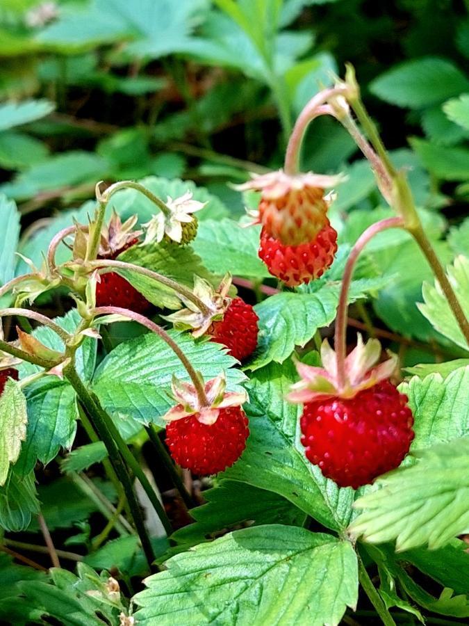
real length of the strawberry calyx near x=354, y=373, in inches?
Answer: 0.5 inches
The strawberry calyx near x=354, y=373 and the hairy stem near x=112, y=458: which one is nearer to the camera?
[A] the strawberry calyx [B] the hairy stem
Answer: [A]
Please work out how wide the ripe red strawberry near x=354, y=414 is. Measure in inches.
Answer: 0.5 inches
Seen from the camera, which is farther off, the red-tinged stem near x=345, y=291 or the green leaf near x=286, y=452?
[A] the red-tinged stem [B] the green leaf
Answer: [B]
